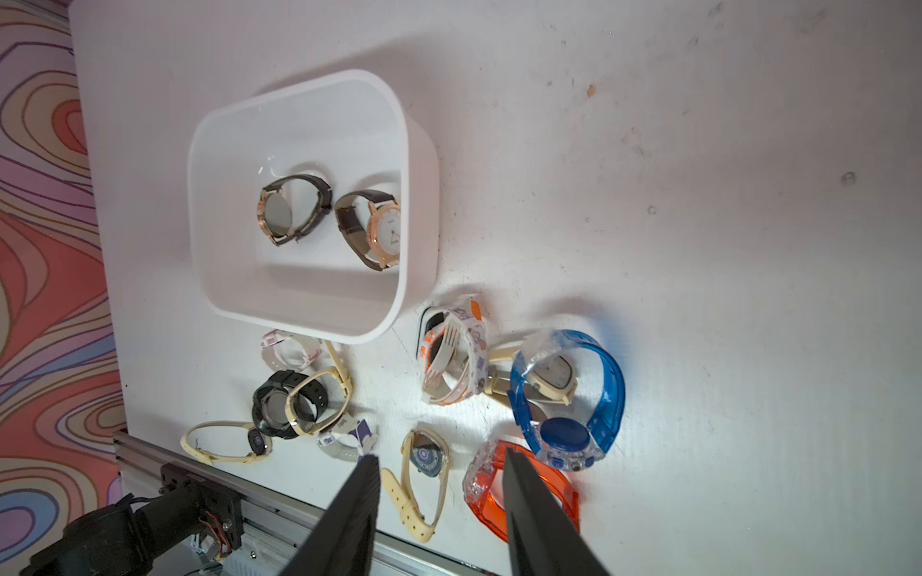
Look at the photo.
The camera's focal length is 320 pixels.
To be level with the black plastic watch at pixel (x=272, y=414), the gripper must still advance 18 centimetres.
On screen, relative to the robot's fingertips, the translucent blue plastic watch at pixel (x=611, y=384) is higher.
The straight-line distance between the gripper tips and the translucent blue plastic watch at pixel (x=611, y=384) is 15 centimetres.
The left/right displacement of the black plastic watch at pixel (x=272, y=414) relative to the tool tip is 18 centimetres to the left.
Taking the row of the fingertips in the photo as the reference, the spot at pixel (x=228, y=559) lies below it.
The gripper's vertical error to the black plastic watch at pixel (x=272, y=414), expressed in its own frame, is 17 centimetres down.
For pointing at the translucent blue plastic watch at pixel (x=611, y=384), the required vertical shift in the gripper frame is down.
